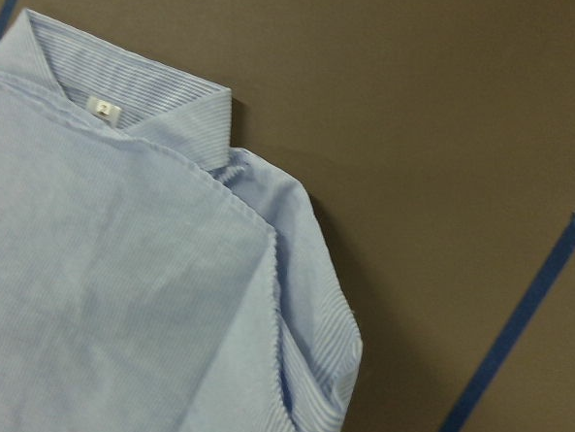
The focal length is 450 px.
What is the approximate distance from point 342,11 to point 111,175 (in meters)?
0.179

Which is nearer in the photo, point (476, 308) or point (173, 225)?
point (476, 308)

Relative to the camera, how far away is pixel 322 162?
276 mm

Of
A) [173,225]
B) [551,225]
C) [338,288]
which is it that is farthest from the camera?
[173,225]

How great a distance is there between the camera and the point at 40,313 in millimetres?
304

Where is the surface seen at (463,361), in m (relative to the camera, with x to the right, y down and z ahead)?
(0.102, 0.085, 0.262)

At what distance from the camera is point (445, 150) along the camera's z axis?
0.860 ft

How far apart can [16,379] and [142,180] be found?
0.169 meters

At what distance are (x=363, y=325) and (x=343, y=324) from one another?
0.064m

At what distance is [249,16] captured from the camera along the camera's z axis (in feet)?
0.931

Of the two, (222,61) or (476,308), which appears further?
(222,61)

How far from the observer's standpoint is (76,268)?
0.299 metres

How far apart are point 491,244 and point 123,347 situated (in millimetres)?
236

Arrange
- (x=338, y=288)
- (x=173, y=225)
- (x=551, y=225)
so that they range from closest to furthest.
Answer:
(x=338, y=288) < (x=551, y=225) < (x=173, y=225)

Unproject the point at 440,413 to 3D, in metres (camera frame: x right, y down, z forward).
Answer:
(0.091, 0.116, 0.264)

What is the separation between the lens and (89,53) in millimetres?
296

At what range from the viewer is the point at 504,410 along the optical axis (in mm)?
258

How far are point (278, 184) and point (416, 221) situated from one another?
0.279 ft

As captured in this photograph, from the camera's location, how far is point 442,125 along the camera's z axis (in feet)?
0.861

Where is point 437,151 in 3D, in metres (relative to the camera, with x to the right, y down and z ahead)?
(0.088, -0.037, 0.263)

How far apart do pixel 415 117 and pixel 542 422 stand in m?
0.189

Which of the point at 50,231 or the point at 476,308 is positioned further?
the point at 50,231

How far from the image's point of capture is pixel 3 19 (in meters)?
0.317
